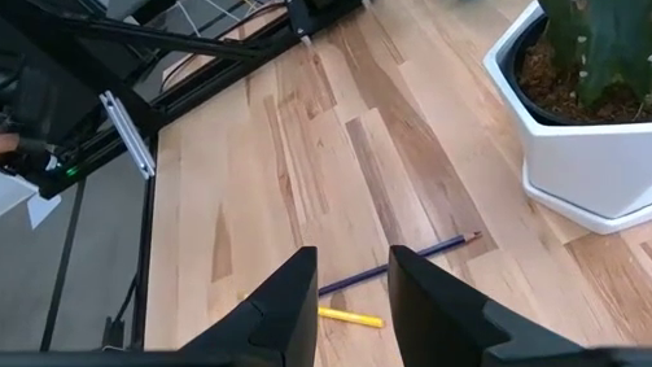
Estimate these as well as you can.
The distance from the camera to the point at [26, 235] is 2552 millimeters.
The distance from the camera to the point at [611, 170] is 257 millimeters.
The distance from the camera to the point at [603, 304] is 301 millimeters.
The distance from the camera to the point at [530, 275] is 334 millimeters.
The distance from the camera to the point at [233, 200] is 544 millimeters.
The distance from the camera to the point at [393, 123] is 486 millimeters.
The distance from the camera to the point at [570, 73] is 259 millimeters.
